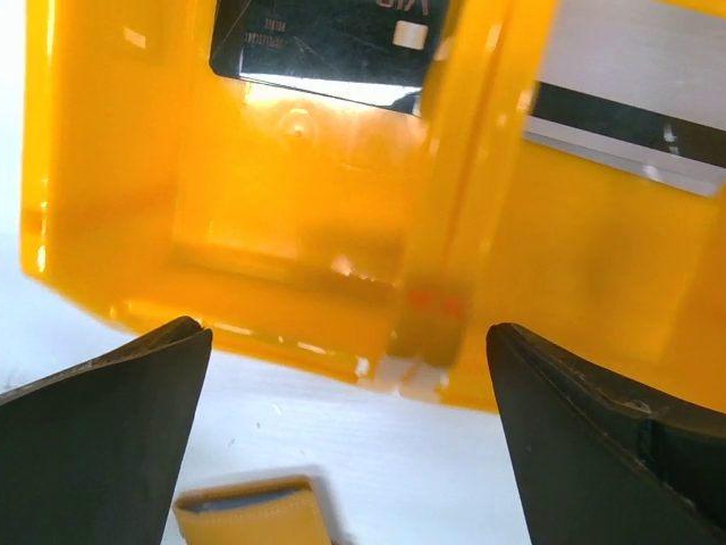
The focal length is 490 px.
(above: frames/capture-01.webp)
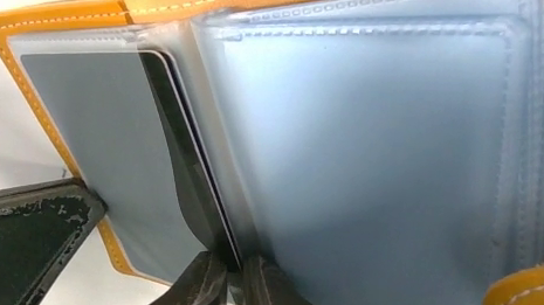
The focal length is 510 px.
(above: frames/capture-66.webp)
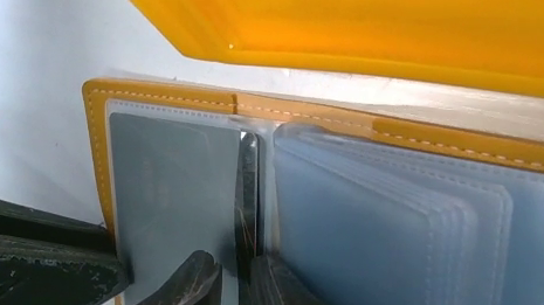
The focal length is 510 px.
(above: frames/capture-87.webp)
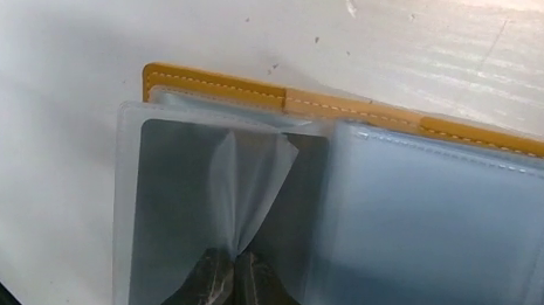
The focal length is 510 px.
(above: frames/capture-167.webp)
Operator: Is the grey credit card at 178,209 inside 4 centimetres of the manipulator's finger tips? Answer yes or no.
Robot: Yes
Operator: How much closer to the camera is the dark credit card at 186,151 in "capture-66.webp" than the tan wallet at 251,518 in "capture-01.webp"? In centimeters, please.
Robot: 10.5
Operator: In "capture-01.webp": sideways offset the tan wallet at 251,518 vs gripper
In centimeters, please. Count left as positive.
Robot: 4.8
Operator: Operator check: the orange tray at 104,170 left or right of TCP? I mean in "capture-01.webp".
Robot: left
